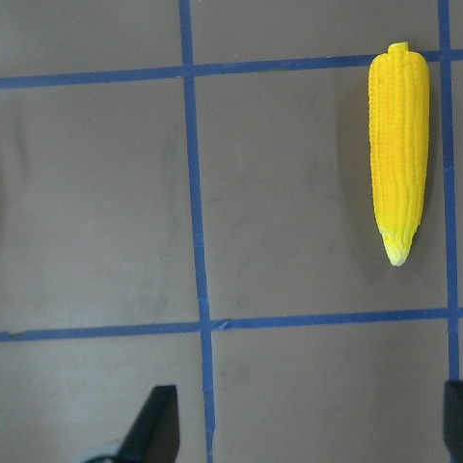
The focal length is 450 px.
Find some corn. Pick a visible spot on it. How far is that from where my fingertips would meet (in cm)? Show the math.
Where the fingertips would meet: at (308, 394), depth ~ 16.0 cm
Corn: at (398, 79), depth ~ 36.8 cm
Forward = object depth - fingertip depth = 36.8 - 16.0 = 20.8 cm
Right of the fingertips ~ 9.0 cm
Down from the fingertips ~ -18.4 cm
Total distance = sqrt(forward**2 + right**2 + down**2) = sqrt(20.8**2 + 9.0**2 + (-18.4)**2) = 29.2 cm
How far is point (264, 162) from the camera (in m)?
0.419
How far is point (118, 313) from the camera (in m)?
0.431
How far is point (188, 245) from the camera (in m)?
0.426
